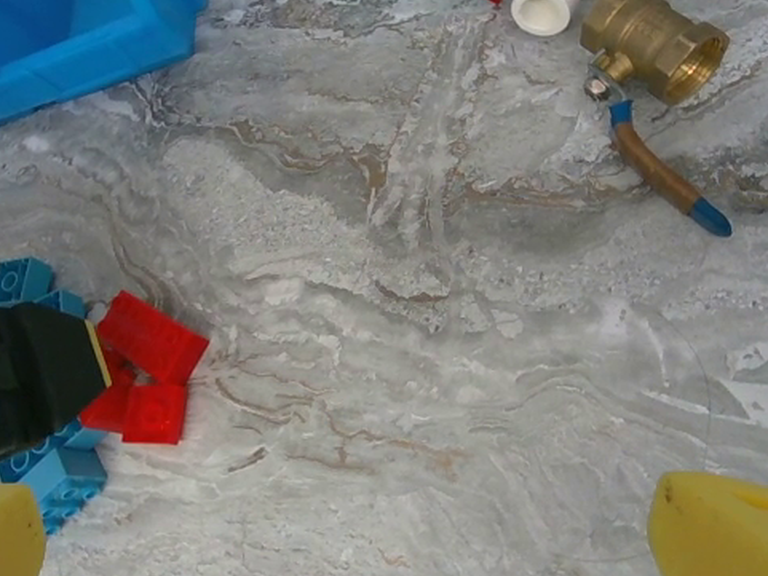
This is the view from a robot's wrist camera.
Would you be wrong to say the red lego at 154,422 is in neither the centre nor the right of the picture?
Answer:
No
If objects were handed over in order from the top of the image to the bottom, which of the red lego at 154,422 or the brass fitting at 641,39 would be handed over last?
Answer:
The red lego
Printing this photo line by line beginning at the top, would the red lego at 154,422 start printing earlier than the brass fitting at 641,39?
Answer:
No
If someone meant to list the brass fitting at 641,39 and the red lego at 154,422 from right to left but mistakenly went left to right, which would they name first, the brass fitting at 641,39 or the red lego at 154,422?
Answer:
The red lego
